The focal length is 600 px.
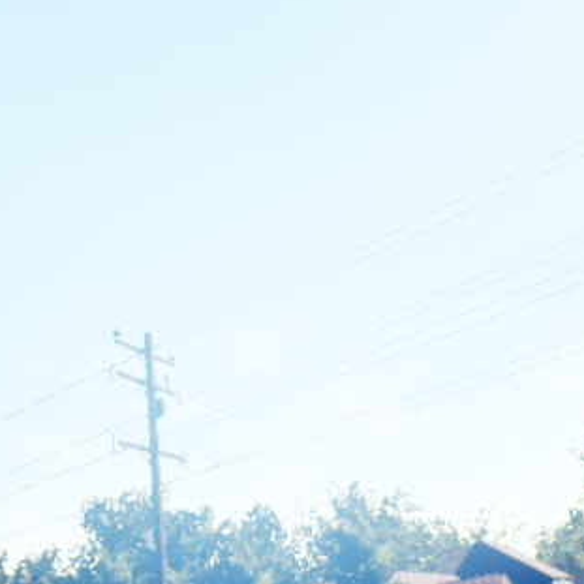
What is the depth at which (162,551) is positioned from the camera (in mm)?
12216

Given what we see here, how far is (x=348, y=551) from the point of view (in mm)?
25831

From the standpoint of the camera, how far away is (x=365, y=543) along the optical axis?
85.4 ft

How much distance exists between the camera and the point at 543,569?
51.9 meters

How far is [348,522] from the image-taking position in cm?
2743

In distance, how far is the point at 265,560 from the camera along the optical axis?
28579 mm

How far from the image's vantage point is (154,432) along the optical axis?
13664mm

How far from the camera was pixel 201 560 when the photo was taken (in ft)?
121
